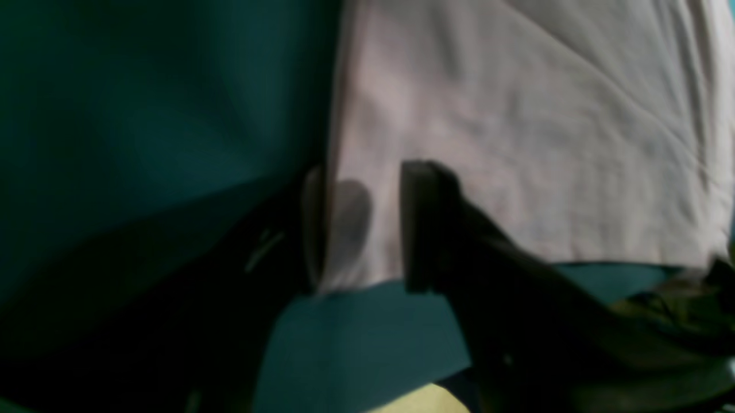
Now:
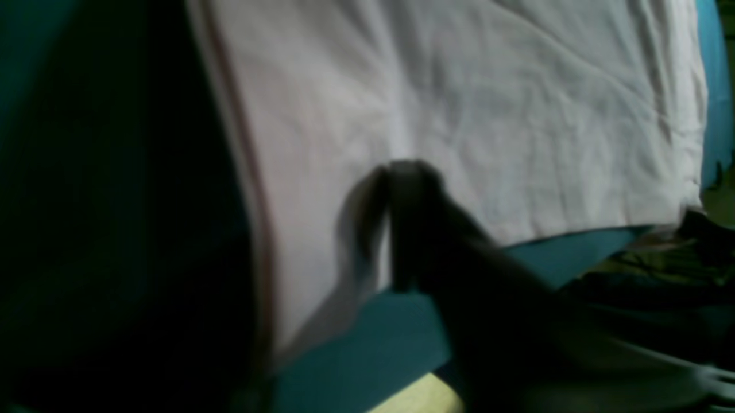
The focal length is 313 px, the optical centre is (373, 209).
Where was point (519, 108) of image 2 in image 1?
[573, 142]
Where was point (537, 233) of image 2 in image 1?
[576, 256]
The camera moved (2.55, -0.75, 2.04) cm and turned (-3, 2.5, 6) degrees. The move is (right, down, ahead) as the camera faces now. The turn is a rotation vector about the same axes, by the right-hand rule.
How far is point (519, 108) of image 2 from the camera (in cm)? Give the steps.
Same point in image 1: (573, 142)
Lens distortion: small
Without the rotation = (573, 142) rotated by (3, -2.5, -6) degrees = (548, 107)
Parallax in x = 548 - 519 = 29 px
Pixels from centre = 548 - 373 = 175 px
Depth = (focal length * move right - pixels from centre * move ahead) / parallax = (313 * 2.55 - 175 * 2.04) / 29 = (798.15 - 357) / 29 = 441.15 / 29 = 15.2 cm
